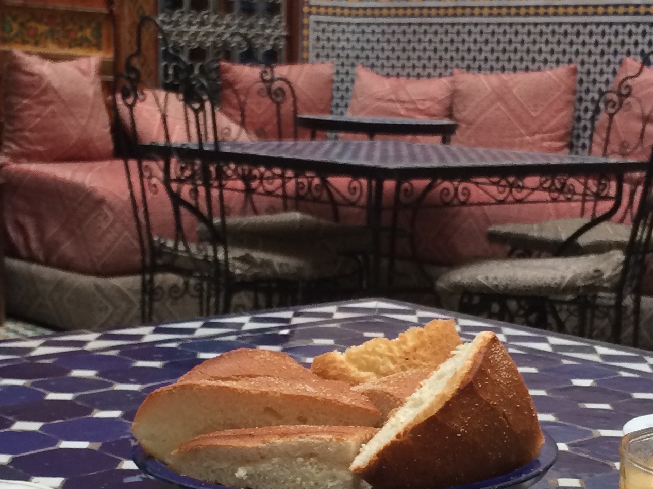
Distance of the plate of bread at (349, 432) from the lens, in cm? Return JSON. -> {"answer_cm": 83}
